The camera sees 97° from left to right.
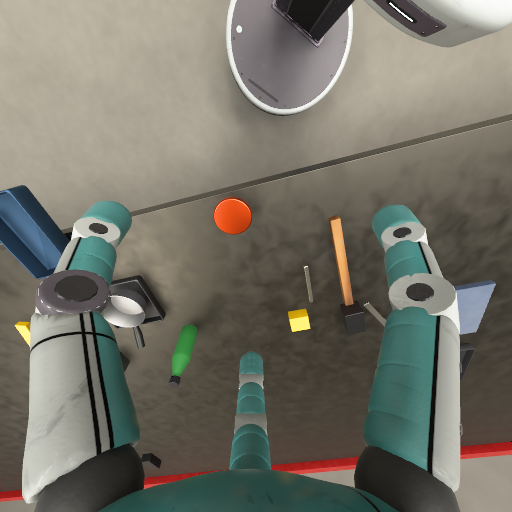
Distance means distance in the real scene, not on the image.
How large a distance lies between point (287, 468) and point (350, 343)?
1221mm

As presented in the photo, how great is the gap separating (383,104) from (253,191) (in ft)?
3.948

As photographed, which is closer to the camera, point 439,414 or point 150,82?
point 439,414

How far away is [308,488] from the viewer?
3.0 cm

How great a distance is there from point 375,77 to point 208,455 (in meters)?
2.345

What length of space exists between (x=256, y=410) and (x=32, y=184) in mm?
2025

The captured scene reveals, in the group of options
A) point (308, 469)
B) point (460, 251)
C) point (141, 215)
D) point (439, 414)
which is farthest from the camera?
point (308, 469)

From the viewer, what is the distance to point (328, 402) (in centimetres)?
105.0

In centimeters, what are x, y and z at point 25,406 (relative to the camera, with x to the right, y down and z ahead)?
(-107.1, 69.9, 104.6)

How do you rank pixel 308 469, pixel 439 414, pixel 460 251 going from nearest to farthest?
pixel 439 414
pixel 460 251
pixel 308 469

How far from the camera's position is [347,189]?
52.6cm

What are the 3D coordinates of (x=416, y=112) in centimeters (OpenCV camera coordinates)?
(89.2, -79.8, 125.1)

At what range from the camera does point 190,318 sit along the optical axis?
0.748m

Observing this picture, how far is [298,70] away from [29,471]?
1261mm

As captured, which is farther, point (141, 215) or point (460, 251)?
point (460, 251)

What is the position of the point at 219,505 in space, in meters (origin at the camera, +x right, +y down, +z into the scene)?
(-0.004, 0.029, 0.026)

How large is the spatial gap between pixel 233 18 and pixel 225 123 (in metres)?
0.441

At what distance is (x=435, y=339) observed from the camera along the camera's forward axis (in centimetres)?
5.1

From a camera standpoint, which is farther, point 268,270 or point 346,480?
point 346,480

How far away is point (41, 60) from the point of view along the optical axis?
1122 mm

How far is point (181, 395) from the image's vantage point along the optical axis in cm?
100.6

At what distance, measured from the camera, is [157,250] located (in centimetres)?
60.9

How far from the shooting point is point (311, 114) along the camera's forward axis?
1.252 meters
